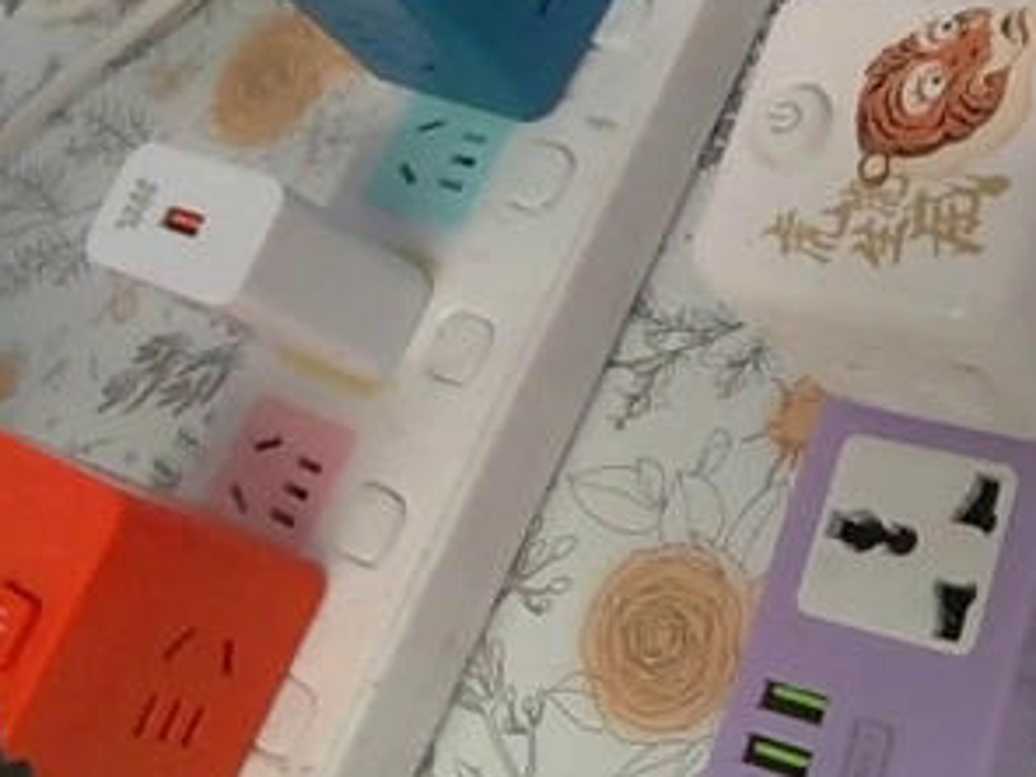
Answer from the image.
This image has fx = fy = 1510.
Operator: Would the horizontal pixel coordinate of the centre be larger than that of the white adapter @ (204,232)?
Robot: Yes.
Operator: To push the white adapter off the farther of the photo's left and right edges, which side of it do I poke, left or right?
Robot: Left.
